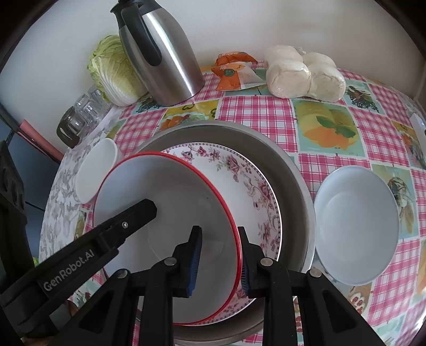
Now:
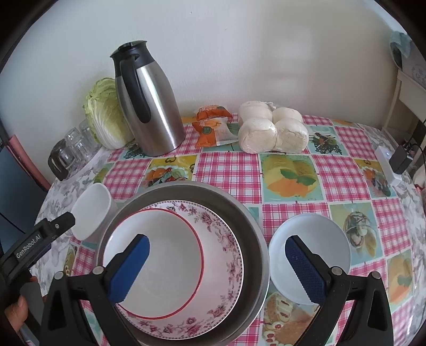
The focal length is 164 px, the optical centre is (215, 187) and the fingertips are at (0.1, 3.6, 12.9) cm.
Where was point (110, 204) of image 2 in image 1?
[116, 157]
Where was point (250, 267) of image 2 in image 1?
[290, 231]
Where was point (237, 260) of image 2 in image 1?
[273, 220]
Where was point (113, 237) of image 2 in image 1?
[105, 185]
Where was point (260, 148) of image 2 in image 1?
[292, 92]
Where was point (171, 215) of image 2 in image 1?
[178, 162]
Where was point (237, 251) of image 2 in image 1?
[274, 208]
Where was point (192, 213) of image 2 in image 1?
[214, 158]
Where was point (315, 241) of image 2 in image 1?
[361, 202]
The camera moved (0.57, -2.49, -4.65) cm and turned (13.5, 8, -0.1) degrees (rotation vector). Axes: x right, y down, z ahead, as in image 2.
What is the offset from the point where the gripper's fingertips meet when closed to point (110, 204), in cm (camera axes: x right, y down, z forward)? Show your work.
Same point in image 1: (116, 157)
Lens distortion: too large to triangulate
Depth ≈ 23.0 cm
Right of the camera ≈ -17.4 cm
Down from the camera ≈ 2.9 cm
From the fingertips = (right, down, depth) - fingertips = (-17.4, 2.9, 23.0) - (0.1, 3.6, 12.9) = (-17.5, -0.7, 10.1) cm
Between the fingers? no
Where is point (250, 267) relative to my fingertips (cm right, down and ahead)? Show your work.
Same point in image 1: (290, 231)
Lens distortion: too large to triangulate
Depth ≈ 16.0 cm
Right of the camera ≈ 3.8 cm
Down from the camera ≈ 8.7 cm
From the fingertips = (right, down, depth) - fingertips = (3.8, 8.7, 16.0) - (0.1, 3.6, 12.9) = (3.7, 5.1, 3.1) cm
Between the fingers? no
